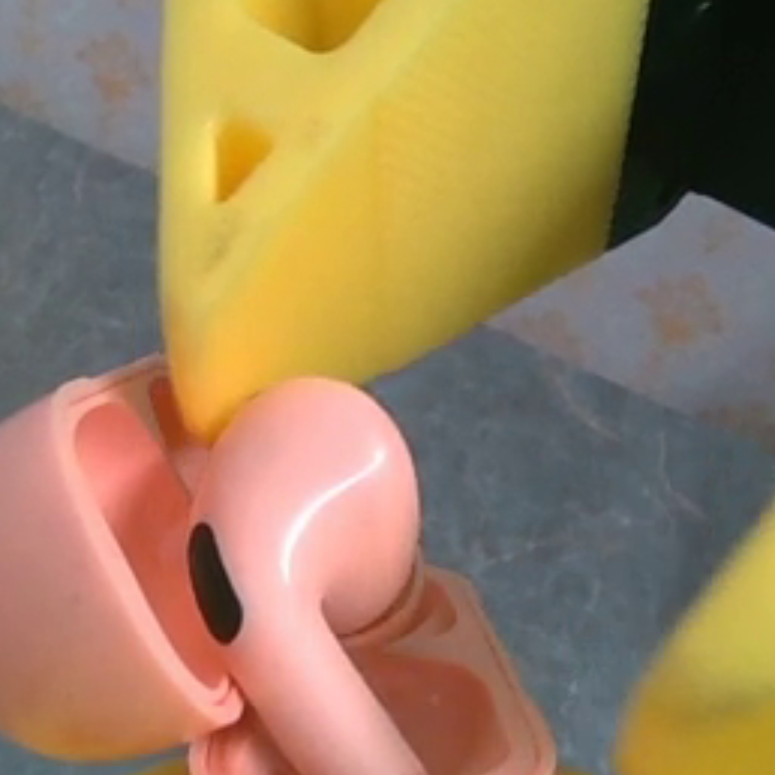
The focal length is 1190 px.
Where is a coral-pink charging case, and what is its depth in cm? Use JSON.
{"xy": [64, 632], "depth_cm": 5.9}
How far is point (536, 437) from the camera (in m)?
0.664
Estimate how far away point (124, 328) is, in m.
0.644
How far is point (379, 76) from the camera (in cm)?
7.7
